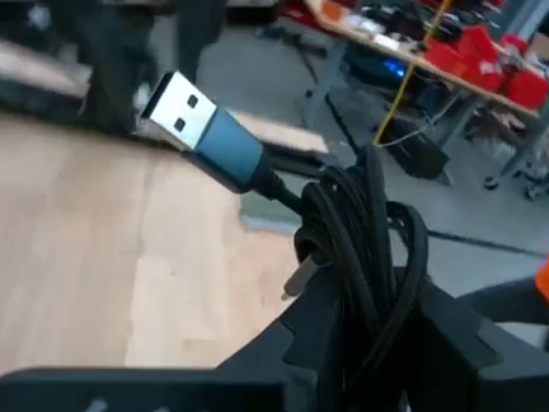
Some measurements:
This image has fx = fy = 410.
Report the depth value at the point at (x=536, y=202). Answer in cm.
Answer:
333.2 cm, roughly.
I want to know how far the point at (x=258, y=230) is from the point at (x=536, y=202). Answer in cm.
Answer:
Close to 362.4 cm.
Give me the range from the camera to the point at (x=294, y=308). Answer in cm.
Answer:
It's roughly 7.9 cm from the lens.
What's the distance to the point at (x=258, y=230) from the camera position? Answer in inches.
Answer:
21.0 in or so.
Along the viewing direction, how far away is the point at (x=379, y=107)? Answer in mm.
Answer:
About 3585 mm.
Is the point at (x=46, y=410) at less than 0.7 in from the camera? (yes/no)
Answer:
No.
